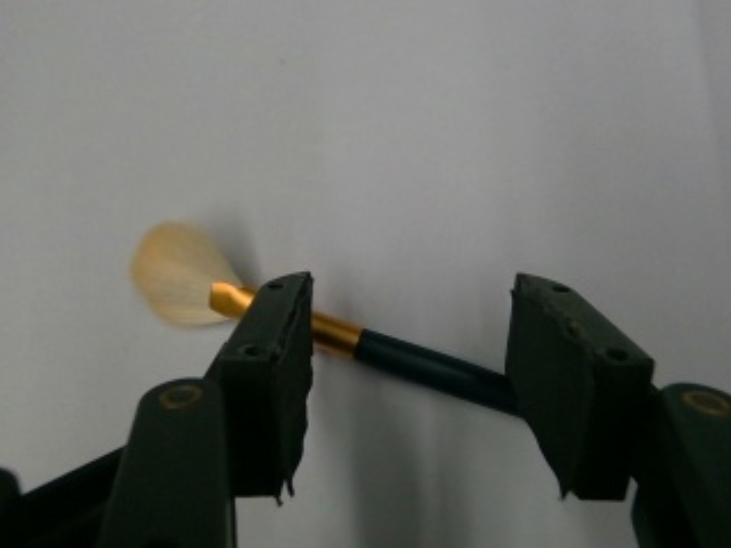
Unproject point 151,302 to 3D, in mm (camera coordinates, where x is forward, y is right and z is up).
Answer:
(110, -47, -6)

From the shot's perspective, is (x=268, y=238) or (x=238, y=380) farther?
(x=268, y=238)

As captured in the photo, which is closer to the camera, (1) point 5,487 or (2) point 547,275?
(1) point 5,487

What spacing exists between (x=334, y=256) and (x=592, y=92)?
0.246 ft

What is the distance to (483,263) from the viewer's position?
115mm

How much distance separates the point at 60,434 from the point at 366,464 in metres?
0.071

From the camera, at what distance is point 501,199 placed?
0.118 meters

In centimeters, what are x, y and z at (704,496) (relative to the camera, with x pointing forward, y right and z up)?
(4.9, 3.4, -2.2)

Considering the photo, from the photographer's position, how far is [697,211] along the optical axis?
0.115 meters

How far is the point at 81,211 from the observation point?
12.3cm

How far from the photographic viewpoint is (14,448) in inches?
4.46

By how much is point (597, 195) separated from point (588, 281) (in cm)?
2.1

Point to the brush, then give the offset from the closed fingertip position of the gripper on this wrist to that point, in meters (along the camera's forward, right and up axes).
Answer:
(336, 332), offset (-0.003, -0.015, -0.006)

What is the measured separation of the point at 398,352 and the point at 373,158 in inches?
1.87

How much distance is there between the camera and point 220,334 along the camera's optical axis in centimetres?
11.6

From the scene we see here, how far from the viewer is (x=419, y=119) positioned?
122 mm

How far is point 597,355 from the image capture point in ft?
0.212
